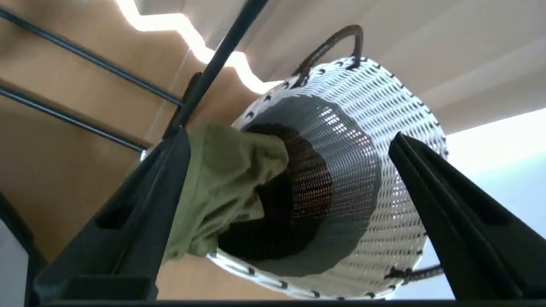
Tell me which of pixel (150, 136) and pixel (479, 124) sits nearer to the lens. Pixel (150, 136).
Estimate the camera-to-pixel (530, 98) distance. 673 mm.
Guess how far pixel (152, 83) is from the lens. 684 mm.
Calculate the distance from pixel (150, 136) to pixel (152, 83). 131 mm.
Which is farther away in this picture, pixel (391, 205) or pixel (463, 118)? Pixel (463, 118).
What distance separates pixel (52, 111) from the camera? 576 mm.
